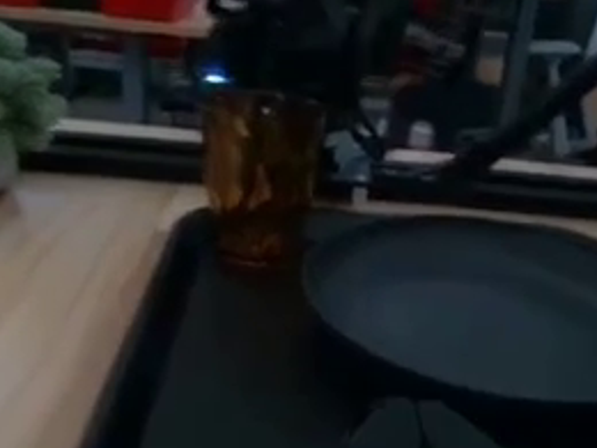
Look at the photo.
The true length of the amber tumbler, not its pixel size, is 0.127 m.
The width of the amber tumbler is 0.082 m.
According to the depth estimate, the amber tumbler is 0.528 m from the camera.
